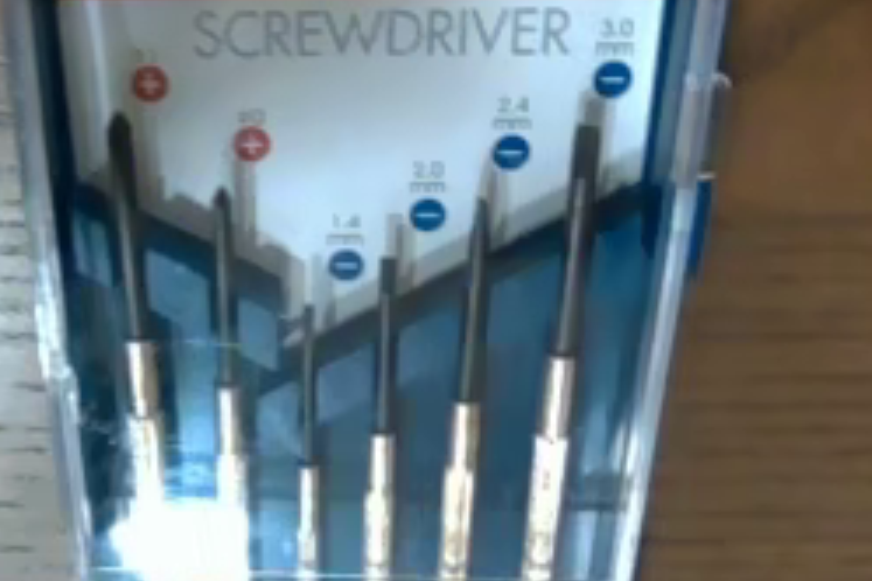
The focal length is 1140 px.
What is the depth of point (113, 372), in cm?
13.7
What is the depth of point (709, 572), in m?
0.161
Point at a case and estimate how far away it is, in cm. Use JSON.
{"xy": [362, 103], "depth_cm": 12.7}
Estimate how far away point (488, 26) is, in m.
0.123
